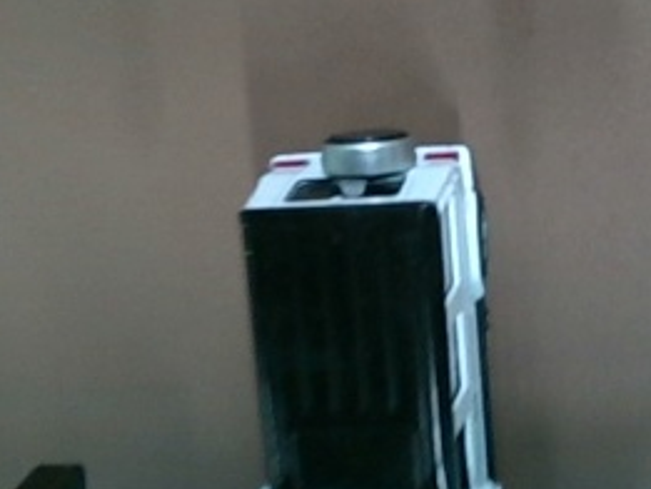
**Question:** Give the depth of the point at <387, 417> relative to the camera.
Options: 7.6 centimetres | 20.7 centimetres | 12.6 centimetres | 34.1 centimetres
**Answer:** 20.7 centimetres

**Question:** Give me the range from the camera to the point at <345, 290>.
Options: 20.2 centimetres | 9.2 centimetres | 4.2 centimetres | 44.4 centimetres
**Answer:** 20.2 centimetres

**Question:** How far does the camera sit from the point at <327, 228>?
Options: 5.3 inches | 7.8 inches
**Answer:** 7.8 inches

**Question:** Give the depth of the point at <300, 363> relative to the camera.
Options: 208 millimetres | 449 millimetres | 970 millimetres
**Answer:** 208 millimetres

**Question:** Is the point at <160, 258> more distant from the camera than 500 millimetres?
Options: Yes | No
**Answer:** No

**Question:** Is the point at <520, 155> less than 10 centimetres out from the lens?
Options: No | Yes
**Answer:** No

